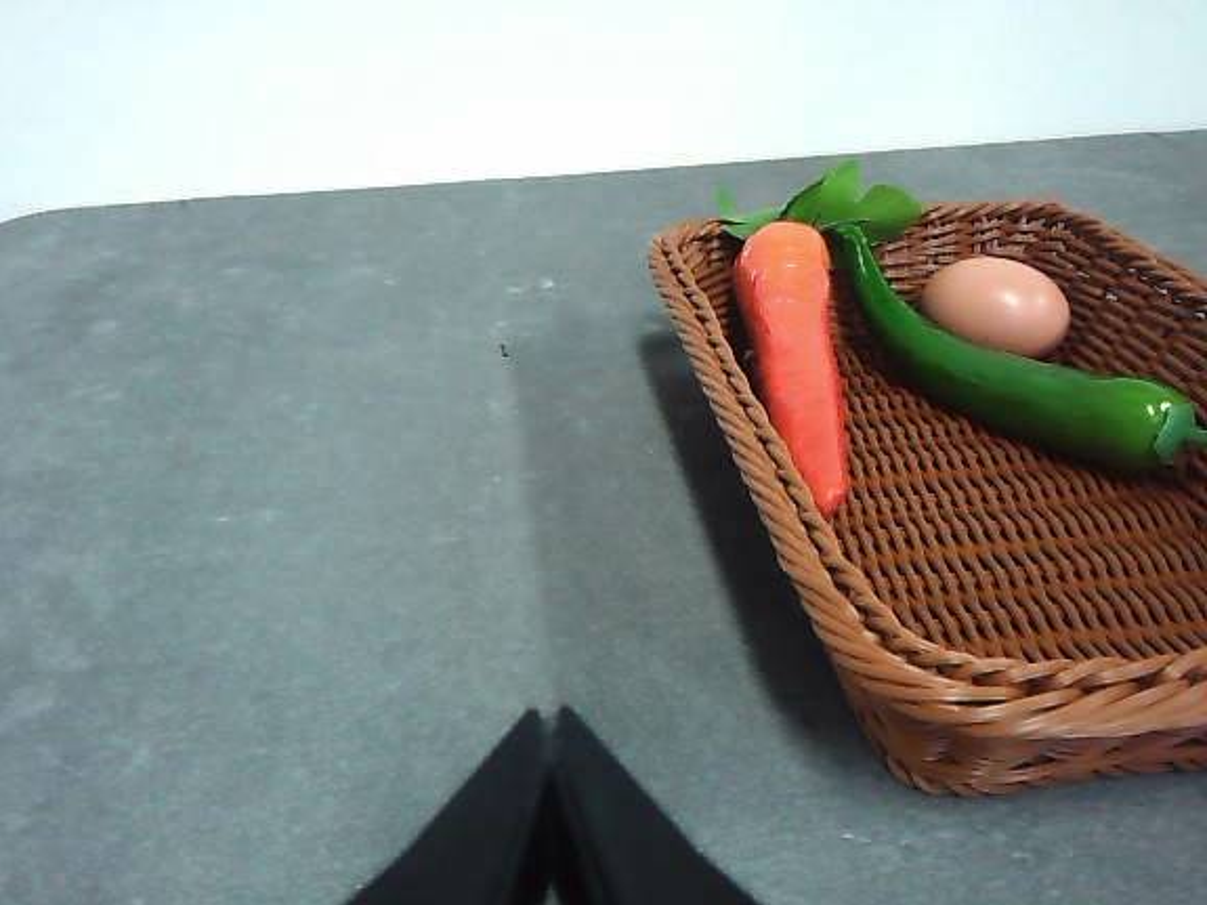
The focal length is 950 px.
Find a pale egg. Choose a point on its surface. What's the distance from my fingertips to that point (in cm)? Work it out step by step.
Where the fingertips would meet: at (558, 734), depth: about 12.3 cm
Pale egg: at (998, 305), depth: about 39.4 cm
Ahead = object depth - fingertip depth = 39.4 - 12.3 = 27.1 cm
Right of the fingertips: about 18.3 cm
Down from the fingertips: about -11.2 cm
Distance = sqrt(ahead^2 + right^2 + down^2) = sqrt(27.1^2 + 18.3^2 + (-11.2)^2) = 34.6 cm
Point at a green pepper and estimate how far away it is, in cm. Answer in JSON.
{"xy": [998, 389], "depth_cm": 36.1}
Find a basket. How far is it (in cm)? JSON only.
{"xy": [1040, 544], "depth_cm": 31.4}
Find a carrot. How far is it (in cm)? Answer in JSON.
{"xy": [796, 358], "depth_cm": 35.6}
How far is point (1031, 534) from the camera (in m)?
0.320
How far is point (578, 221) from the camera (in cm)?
62.9
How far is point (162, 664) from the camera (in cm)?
30.1
